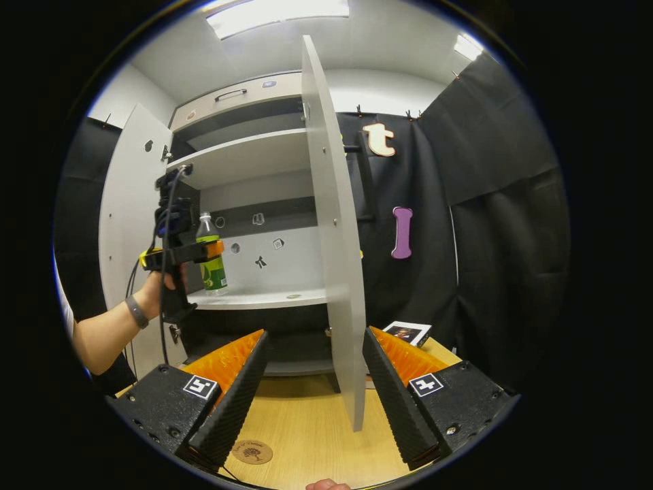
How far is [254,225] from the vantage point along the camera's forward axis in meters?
0.689

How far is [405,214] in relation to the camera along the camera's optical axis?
0.932m

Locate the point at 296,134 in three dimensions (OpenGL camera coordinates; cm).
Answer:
(-6.3, 30.2, -41.5)

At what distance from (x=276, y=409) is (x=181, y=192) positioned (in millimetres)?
797

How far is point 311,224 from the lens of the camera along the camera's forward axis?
0.699 m

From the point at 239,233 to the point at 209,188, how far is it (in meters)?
0.254

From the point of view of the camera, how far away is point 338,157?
20.0 centimetres

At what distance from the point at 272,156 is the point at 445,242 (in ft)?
3.040

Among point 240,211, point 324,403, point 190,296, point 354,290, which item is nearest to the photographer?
point 354,290

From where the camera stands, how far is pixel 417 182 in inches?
37.05

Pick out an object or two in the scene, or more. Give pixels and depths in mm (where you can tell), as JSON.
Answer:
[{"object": "cabinet shelf", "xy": [276, 297]}, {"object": "bottle", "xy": [212, 264]}, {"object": "small card", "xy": [405, 333], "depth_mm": 512}, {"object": "wristband", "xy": [137, 313]}, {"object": "round brown coaster", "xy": [252, 451]}]

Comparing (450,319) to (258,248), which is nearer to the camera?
(258,248)

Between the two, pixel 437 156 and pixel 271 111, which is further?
pixel 437 156

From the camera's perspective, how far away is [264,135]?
1.333 feet

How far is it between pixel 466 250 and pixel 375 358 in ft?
3.454

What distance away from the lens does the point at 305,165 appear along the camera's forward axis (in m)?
0.642

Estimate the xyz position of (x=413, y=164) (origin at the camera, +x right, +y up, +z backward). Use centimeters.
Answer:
(47.5, 49.9, -94.3)

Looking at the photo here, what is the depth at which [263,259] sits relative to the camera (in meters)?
0.692
